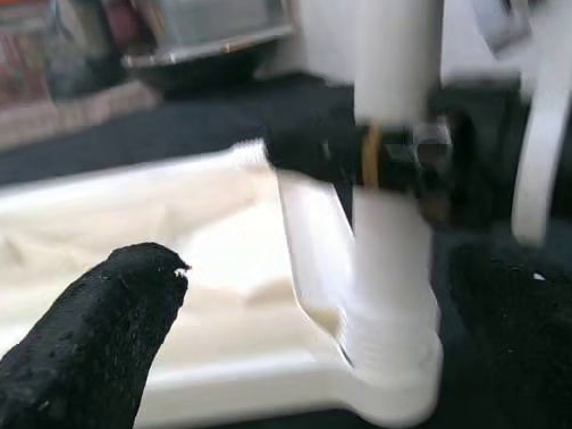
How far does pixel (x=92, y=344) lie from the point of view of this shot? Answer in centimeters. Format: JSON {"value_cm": 6.5}
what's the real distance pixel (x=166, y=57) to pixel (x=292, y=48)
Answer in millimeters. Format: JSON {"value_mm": 270}
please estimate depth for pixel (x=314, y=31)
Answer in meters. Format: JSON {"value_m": 0.918}
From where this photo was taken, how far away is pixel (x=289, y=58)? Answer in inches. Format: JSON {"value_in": 40.5}
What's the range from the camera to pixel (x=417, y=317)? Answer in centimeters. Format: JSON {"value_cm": 25.0}
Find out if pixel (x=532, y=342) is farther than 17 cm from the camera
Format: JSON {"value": false}
